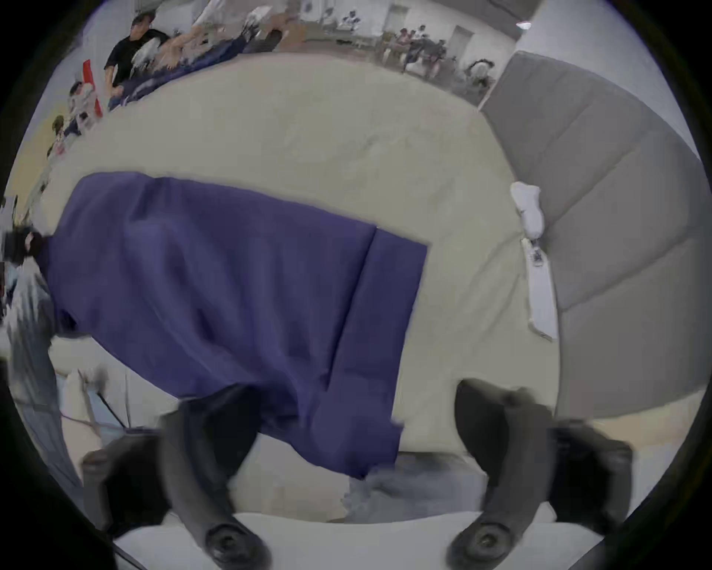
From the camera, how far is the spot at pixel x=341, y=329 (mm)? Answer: 167 millimetres
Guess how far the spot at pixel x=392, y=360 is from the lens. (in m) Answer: 0.167 metres
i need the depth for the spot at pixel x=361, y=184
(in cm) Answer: 22.8 centimetres
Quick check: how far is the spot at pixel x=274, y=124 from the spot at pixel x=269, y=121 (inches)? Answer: 0.8 inches
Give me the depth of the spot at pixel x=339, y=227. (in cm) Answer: 19.7 centimetres
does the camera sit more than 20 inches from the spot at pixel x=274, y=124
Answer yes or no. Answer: no
